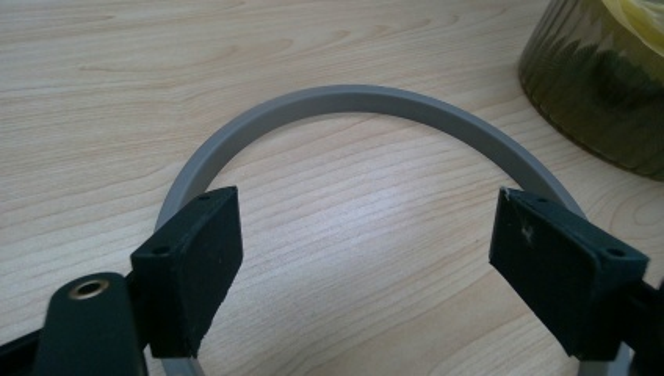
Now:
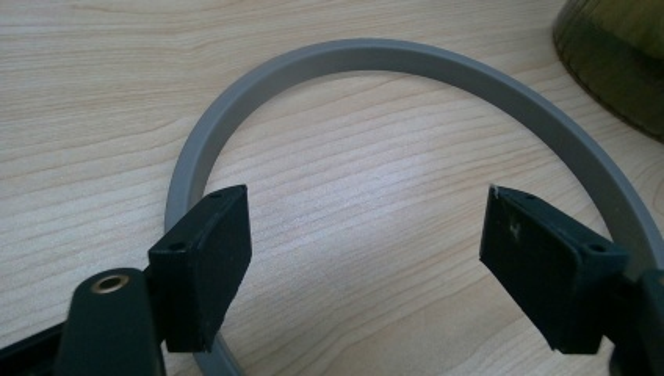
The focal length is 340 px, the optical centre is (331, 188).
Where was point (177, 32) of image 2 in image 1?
[170, 86]
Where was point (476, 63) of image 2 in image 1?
[440, 102]
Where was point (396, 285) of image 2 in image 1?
[359, 311]
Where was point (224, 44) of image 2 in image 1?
[212, 95]
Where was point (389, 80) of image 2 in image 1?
[360, 121]
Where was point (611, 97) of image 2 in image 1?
[571, 128]
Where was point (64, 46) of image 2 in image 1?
[72, 104]
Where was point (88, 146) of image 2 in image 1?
[88, 192]
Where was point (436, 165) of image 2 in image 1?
[401, 198]
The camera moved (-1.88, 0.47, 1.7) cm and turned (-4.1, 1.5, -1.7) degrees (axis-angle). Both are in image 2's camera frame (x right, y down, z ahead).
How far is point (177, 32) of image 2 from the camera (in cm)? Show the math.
Same point in image 1: (170, 86)
Lens distortion: small
Corrected for the turn = (170, 86) rotated by (4.1, -1.5, 1.7) degrees = (158, 52)
Parallax in y = 52 - 32 = 20 px
Pixels from centre = 52 - 188 = -136 px
Depth = (focal length * move down - pixels from centre * move ahead) / parallax = (340 * 0.47 - (-136) * 1.7) / 20 = (159.8 - (-231.2)) / 20 = 391 / 20 = 19.6 cm
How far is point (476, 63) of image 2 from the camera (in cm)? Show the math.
Same point in image 1: (440, 102)
Lens distortion: small
Corrected for the turn = (440, 102) rotated by (4.1, -1.5, 1.7) degrees = (435, 80)
Parallax in x = 435 - 476 = -41 px
Pixels from centre = 435 - 331 = 104 px
Depth = (focal length * move right - pixels from centre * move ahead) / parallax = (340 * (-1.88) - 104 * 1.7) / (-41) = (-639.2 - 176.8) / (-41) = -816 / (-41) = 19.9 cm
